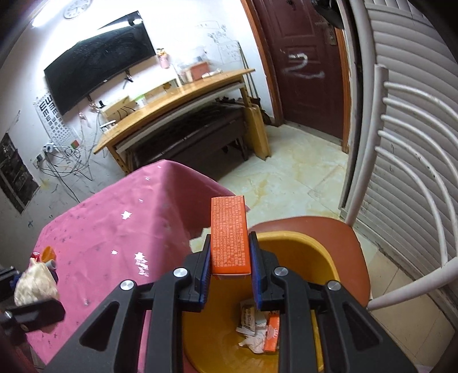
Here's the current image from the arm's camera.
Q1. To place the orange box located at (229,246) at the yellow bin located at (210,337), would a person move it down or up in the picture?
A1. down

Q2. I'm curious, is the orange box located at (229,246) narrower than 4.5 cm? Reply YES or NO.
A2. YES

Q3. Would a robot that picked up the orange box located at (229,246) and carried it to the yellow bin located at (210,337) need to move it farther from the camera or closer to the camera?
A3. farther

